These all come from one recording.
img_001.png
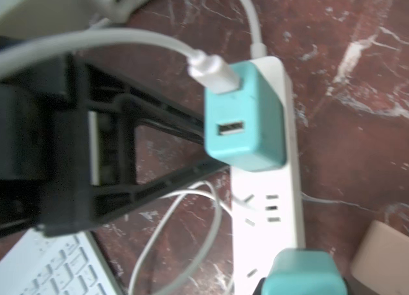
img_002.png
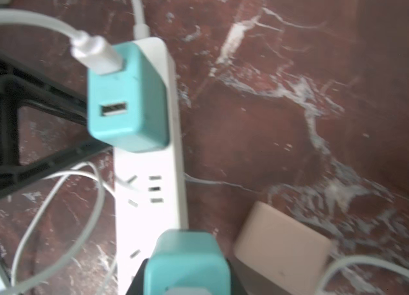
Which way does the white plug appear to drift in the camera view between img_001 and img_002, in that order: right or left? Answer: left
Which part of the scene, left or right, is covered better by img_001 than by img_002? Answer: left
